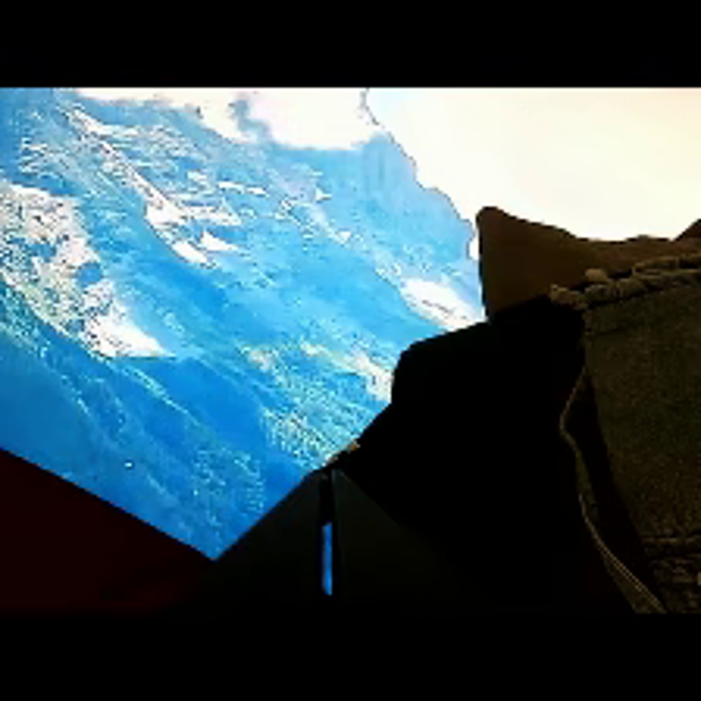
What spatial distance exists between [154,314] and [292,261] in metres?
0.123

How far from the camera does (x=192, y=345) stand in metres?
0.591

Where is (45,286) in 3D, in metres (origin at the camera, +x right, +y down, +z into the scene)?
(-0.211, -0.084, 0.585)

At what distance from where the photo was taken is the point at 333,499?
0.143 m

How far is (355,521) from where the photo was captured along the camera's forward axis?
13.0 centimetres

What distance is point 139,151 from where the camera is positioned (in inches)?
23.67

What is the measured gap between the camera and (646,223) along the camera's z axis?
0.637 m

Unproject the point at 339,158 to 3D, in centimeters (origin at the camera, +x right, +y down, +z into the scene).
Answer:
(3.0, -19.9, 61.6)

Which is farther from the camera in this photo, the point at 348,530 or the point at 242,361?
the point at 242,361

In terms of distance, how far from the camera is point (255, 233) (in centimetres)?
60.4

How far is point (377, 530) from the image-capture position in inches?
4.94

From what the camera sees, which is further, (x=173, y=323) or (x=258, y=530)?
(x=173, y=323)

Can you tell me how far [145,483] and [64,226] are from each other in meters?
0.221

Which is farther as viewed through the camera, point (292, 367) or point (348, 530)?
point (292, 367)

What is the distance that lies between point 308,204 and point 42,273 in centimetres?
22.7

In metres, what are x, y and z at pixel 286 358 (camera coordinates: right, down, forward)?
(-0.015, -0.026, 0.597)

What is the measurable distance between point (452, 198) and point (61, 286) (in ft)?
1.110

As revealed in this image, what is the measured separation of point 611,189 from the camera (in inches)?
25.11

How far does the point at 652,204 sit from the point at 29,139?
0.539 meters

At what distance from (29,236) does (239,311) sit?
0.181 metres

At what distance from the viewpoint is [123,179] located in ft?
1.962
